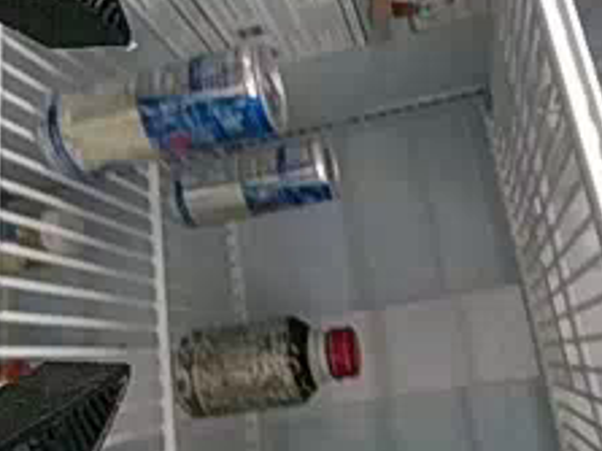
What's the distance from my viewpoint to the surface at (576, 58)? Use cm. 22.9 cm.
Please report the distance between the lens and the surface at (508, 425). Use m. 0.522 m.
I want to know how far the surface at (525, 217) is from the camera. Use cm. 48.5 cm.
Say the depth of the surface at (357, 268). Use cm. 58.9 cm.
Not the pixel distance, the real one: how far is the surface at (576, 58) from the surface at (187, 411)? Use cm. 34.6 cm.
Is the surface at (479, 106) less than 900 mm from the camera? Yep.
